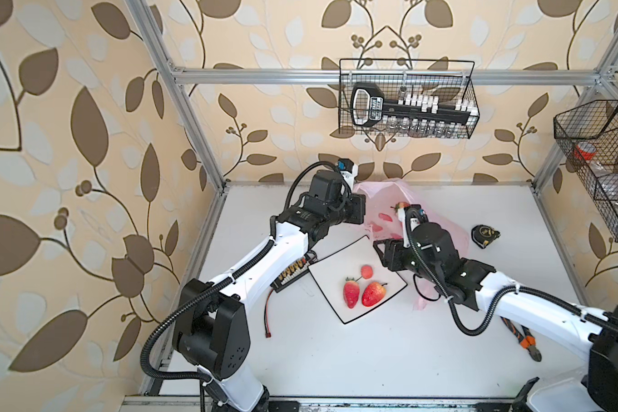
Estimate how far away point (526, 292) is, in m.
0.52
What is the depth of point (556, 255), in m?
1.04
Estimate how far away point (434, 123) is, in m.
0.89
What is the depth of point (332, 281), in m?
0.96
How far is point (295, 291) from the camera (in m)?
0.97
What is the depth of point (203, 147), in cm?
113.1
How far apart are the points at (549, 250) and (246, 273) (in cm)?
94.2
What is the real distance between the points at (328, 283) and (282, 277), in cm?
13.8
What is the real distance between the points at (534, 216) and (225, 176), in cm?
111.7
